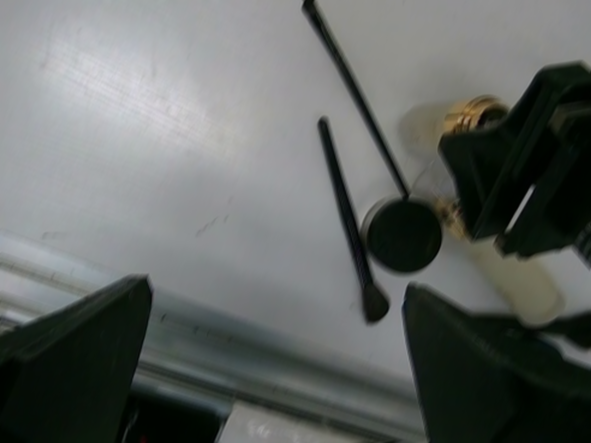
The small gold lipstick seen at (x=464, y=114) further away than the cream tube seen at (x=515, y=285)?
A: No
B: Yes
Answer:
A
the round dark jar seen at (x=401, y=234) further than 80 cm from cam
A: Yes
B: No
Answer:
B
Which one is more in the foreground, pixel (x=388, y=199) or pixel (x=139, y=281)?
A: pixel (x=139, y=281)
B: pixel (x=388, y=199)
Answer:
A
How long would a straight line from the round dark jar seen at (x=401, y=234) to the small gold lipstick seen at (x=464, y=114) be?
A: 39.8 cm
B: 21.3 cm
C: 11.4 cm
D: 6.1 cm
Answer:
C
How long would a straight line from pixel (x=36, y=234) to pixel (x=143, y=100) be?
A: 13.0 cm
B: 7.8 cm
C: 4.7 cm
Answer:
A
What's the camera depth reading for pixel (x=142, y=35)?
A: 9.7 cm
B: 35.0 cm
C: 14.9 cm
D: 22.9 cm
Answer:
B
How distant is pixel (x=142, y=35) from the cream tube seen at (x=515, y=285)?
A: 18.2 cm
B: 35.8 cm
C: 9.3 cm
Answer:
B
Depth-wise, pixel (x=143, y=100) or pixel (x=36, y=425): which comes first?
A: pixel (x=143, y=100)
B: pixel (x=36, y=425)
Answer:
B
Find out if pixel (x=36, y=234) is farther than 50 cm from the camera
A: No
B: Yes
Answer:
A
